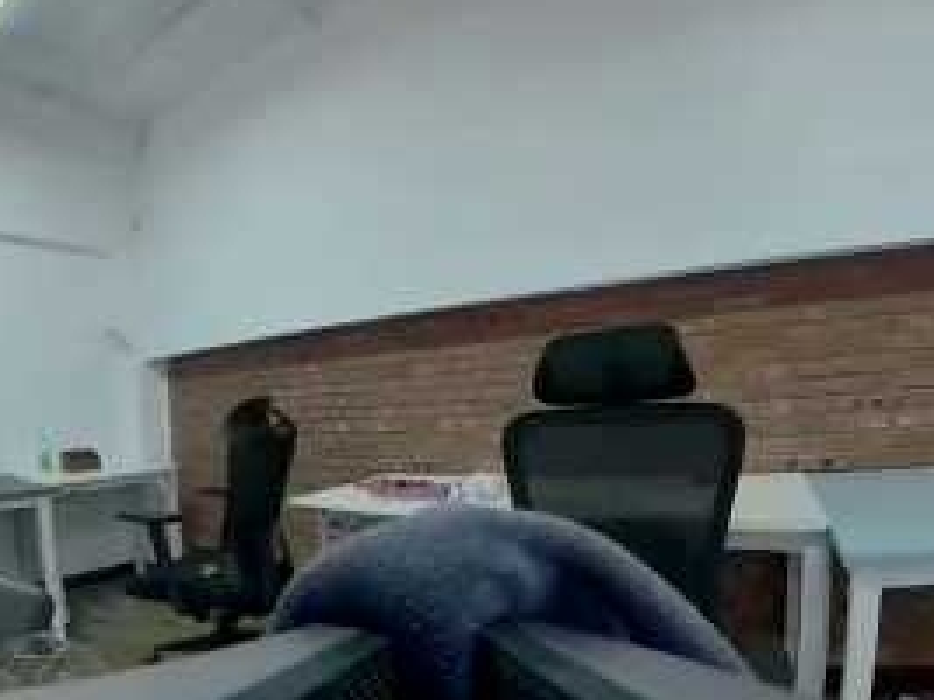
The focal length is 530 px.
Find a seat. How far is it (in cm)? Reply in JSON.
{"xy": [617, 456], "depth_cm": 108.2}
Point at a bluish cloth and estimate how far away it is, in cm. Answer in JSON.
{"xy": [428, 579], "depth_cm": 10.0}
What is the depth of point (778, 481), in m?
1.38
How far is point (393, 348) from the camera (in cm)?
229.6
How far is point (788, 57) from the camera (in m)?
1.34
